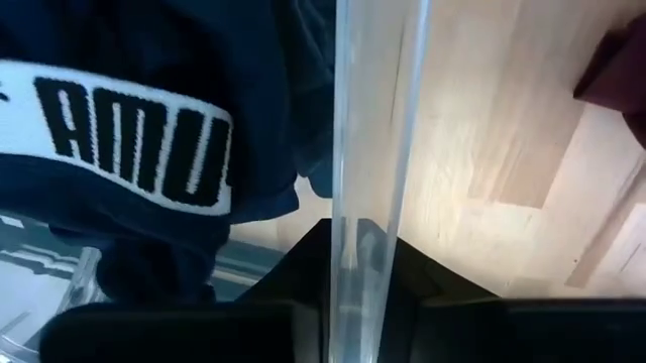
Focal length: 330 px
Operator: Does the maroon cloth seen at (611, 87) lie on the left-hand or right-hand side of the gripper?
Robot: right
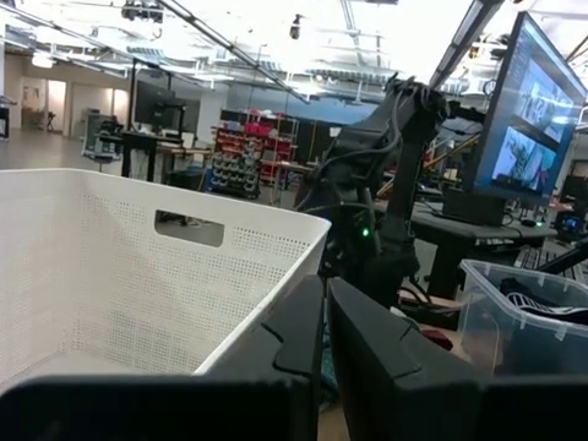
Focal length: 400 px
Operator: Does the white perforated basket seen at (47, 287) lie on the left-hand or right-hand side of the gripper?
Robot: left
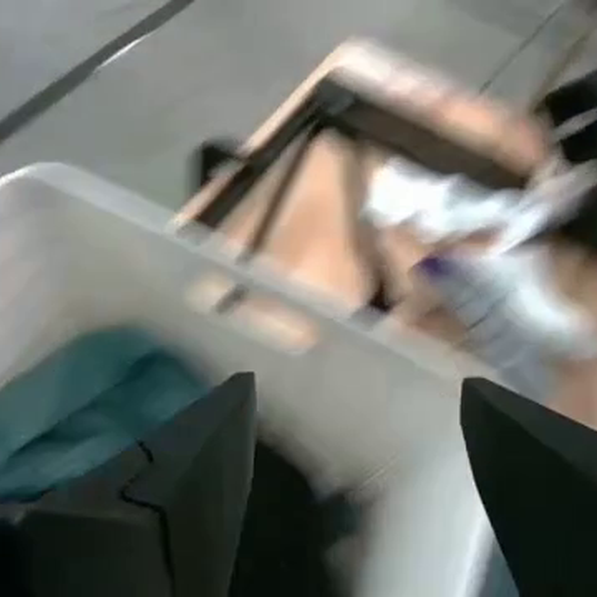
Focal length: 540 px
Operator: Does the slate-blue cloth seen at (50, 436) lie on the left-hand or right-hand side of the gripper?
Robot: left
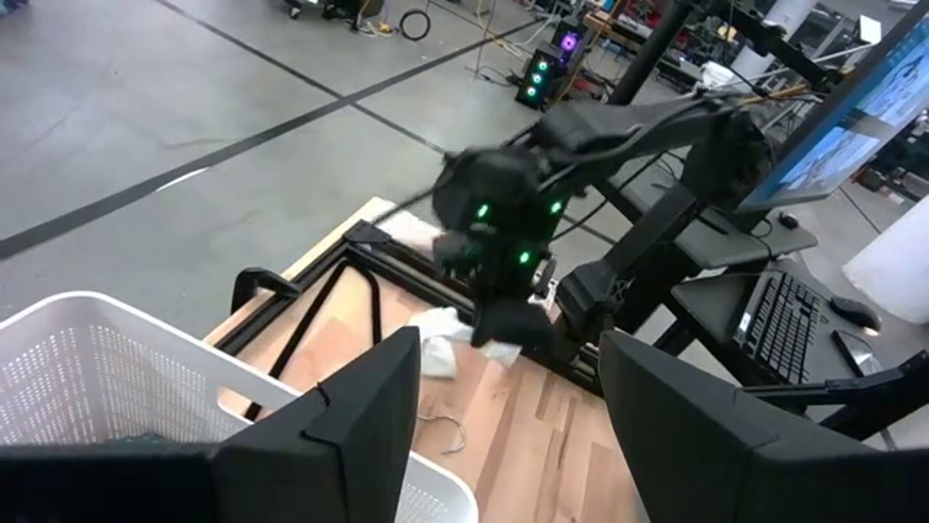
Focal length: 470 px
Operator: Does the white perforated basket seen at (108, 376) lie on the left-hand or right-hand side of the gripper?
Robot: left
